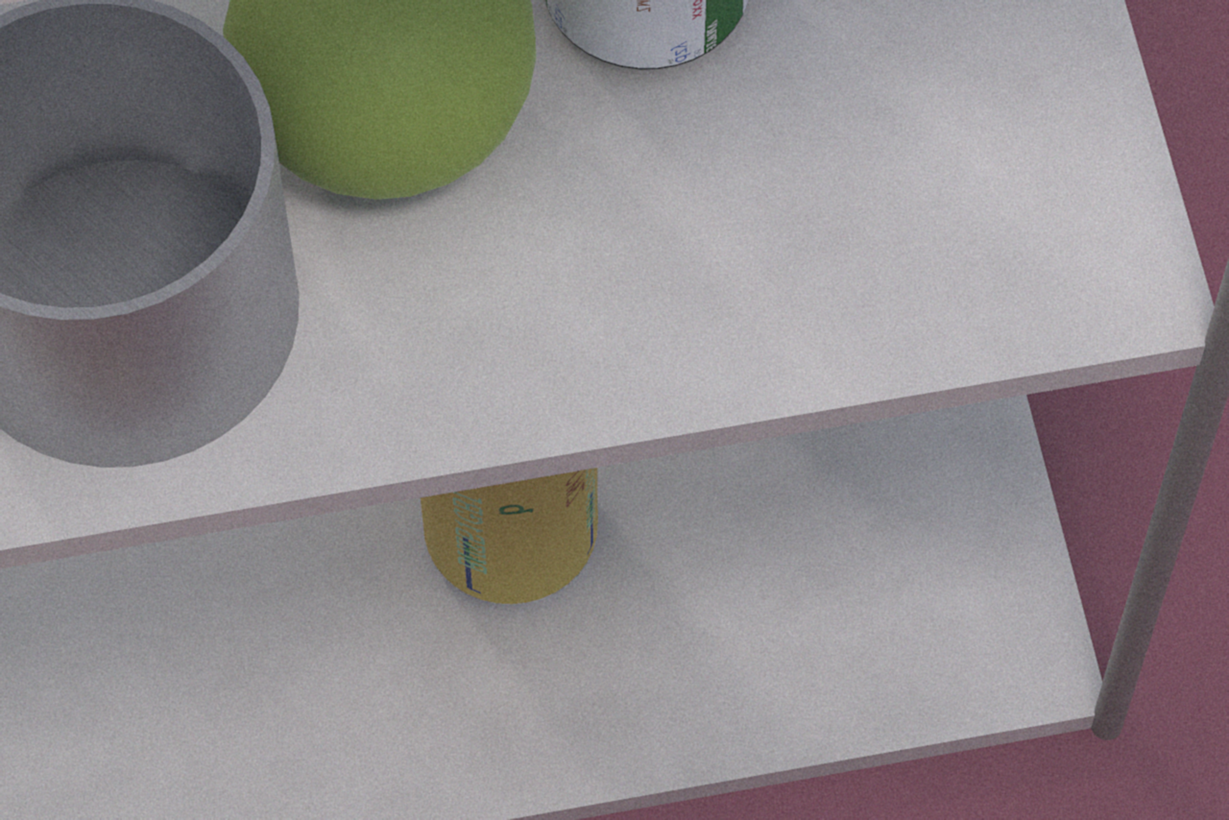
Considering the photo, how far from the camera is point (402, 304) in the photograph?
93.8 centimetres

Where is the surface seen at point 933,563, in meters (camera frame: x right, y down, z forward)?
(0.097, 0.047, 1.170)

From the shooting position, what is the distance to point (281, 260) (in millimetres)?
898

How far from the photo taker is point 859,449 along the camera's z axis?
118.7 centimetres

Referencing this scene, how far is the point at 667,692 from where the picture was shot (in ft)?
3.776

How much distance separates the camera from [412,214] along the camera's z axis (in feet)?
3.115

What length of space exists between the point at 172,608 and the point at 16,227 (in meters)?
0.244

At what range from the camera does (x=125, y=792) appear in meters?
1.137

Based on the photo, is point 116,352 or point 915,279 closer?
point 116,352

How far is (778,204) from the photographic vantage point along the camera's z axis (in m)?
0.951

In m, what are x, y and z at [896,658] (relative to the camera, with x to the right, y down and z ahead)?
(0.085, 0.075, 1.156)

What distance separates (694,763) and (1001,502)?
0.128m

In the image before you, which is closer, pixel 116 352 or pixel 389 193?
pixel 116 352

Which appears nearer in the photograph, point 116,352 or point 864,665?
point 116,352

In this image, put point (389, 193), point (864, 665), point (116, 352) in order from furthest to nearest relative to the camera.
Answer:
1. point (864, 665)
2. point (389, 193)
3. point (116, 352)

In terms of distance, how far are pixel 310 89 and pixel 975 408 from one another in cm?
35.5

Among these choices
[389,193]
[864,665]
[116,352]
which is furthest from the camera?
[864,665]

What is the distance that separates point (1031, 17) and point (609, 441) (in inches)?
6.32

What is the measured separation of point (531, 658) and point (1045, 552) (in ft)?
0.525

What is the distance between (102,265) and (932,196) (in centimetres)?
20.5

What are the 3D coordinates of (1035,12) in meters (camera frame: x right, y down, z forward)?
(0.107, -0.101, 0.976)

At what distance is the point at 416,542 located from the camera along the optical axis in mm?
1173

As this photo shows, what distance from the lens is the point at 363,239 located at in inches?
37.26
